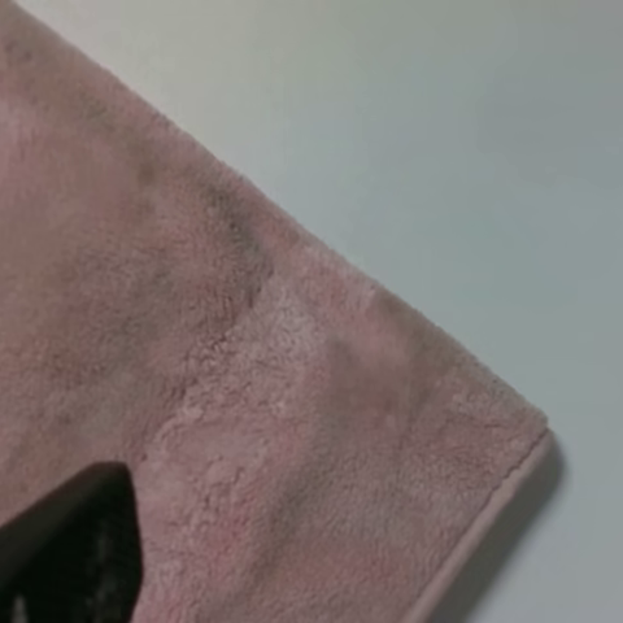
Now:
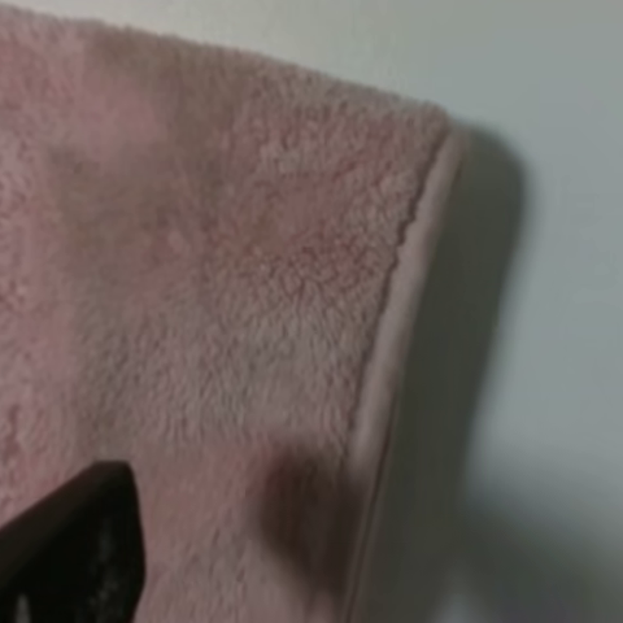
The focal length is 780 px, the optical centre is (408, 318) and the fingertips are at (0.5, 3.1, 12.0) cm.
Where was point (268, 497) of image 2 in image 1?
[375, 588]
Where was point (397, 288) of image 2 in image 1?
[493, 500]
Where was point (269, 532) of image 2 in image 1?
[362, 608]
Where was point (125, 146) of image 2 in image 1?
[381, 358]
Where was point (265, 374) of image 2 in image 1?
[406, 515]
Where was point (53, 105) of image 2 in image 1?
[342, 315]
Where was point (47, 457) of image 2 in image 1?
[249, 506]
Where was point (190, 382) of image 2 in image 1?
[361, 499]
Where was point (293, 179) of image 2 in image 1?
[465, 417]
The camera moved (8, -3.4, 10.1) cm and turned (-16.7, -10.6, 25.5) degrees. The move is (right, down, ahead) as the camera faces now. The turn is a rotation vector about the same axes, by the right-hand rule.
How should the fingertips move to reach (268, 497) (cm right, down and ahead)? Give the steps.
In image 1: (375, 588)
Lens distortion: small
Without the rotation = (375, 588) rotated by (16.7, 10.6, -25.5) degrees = (581, 317)
Disparity in x = 581 - 268 = 313 px
Pixels from centre = 581 - 408 = 173 px
Depth = (focal length * move right - pixels from centre * move ahead) / disparity = (780 * 8 - 173 * 10.1) / 313 = (6240 - 1747.3) / 313 = 4492.7 / 313 = 14.4 cm
Right of the camera = (x - centre x) * depth / focal length = (268 - 408) * 14.4 / 780 = -2.6 cm
Down from the camera = (y - centre y) * depth / focal length = (497 - 318) * 14.4 / 780 = 3.3 cm
From the fingertips = (right, down, depth) - fingertips = (-2.6, 3.3, 14.4) - (0.5, 3.1, 12.0) = (-3.1, 0.2, 2.4) cm
Between the fingers? no
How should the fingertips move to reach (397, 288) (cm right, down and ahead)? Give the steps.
In image 1: (493, 500)
Lens distortion: small
Without the rotation = (493, 500) rotated by (16.7, 10.6, -25.5) degrees = (660, 191)
Disparity in x = 660 - 397 = 263 px
Pixels from centre = 660 - 408 = 252 px
Depth = (focal length * move right - pixels from centre * move ahead) / disparity = (780 * 8 - 252 * 10.1) / 263 = (6240 - 2545.2) / 263 = 3694.8 / 263 = 14.0 cm
Right of the camera = (x - centre x) * depth / focal length = (397 - 408) * 14.0 / 780 = -0.2 cm
Down from the camera = (y - centre y) * depth / focal length = (288 - 318) * 14.0 / 780 = -0.5 cm
From the fingertips = (right, down, depth) - fingertips = (-0.2, -0.5, 14.0) - (0.5, 3.1, 12.0) = (-0.7, -3.6, 2.0) cm
Between the fingers? no
